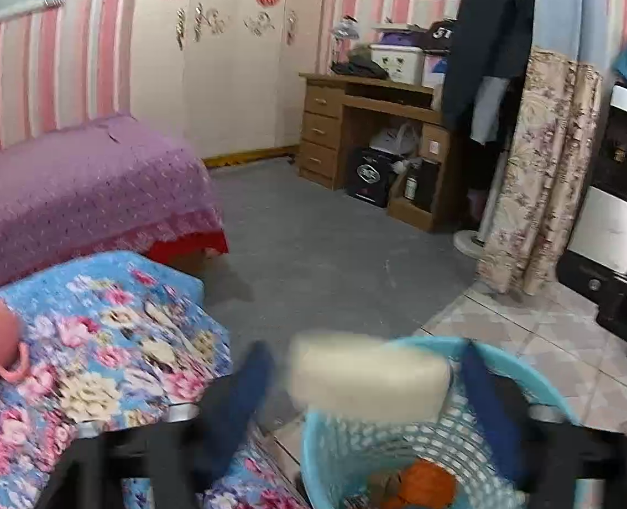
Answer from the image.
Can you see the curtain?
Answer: yep
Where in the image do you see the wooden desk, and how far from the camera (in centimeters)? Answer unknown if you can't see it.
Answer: column 362, row 125, 200 centimeters
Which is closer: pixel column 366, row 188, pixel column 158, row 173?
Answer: pixel column 158, row 173
